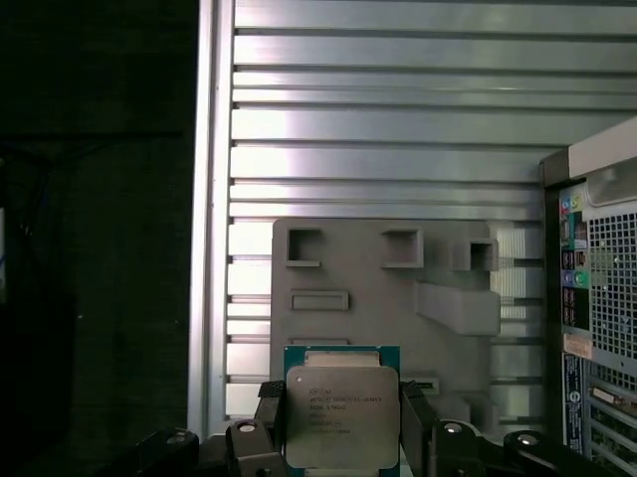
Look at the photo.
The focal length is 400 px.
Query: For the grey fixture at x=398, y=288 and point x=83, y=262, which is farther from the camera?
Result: point x=83, y=262
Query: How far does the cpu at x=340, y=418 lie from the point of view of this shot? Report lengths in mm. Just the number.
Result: 147
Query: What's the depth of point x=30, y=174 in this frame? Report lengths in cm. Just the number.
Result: 117.2
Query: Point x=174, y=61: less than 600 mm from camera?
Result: no
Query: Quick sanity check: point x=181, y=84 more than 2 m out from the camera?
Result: no
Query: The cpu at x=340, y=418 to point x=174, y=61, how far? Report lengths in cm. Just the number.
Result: 136.2
